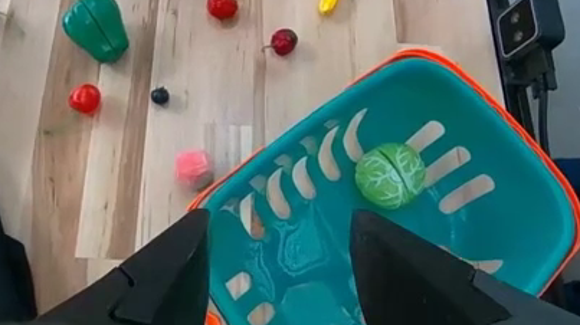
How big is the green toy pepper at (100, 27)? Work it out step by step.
True span ≈ 5.3 cm
Edge pixels: (75, 2), (124, 50)
Apparent span = √((124 - 75)² + (50 - 2)²) = 69 px
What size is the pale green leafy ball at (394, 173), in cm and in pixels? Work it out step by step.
True span ≈ 5.1 cm
Edge pixels: (360, 191), (420, 161)
Apparent span = √((420 - 360)² + (191 - 161)²) = 67 px
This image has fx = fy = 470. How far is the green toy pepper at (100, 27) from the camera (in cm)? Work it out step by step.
Depth = focal length × true span / apparent span = 470 × 5.3 / 69 = 36.1 cm
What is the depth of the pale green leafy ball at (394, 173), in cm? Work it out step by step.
Depth = focal length × true span / apparent span = 470 × 5.1 / 67 = 35.8 cm
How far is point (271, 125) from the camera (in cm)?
39.7
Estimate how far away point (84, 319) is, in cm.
5.8
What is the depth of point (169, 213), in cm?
36.7
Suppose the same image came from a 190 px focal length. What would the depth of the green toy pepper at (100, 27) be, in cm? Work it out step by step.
Depth = focal length × true span / apparent span = 190 × 5.3 / 69 = 14.6 cm
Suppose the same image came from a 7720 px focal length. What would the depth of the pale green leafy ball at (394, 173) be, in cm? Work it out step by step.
Depth = focal length × true span / apparent span = 7720 × 5.1 / 67 = 587.6 cm
